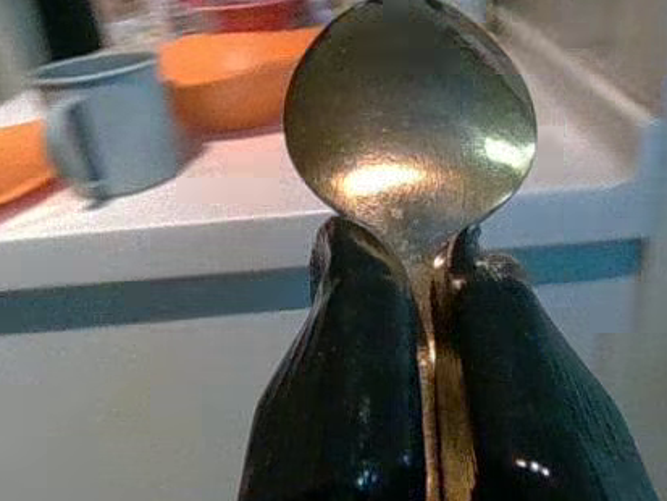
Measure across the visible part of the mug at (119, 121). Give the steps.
Physical span ≈ 8.1 cm
Edge pixels: (46, 138), (169, 110)
Span in pixels = √((169 - 46)² + (138 - 110)²) = 126 px
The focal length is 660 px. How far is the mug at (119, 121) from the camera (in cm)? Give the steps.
Distance = focal length × physical span / span in pixels = 660 × 8.1 / 126 = 42.4 cm
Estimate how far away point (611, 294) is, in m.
0.415
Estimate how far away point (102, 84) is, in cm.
41.1
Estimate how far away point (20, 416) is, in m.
0.470
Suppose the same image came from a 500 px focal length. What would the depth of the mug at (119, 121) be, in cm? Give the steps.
Distance = focal length × physical span / span in pixels = 500 × 8.1 / 126 = 32.1 cm
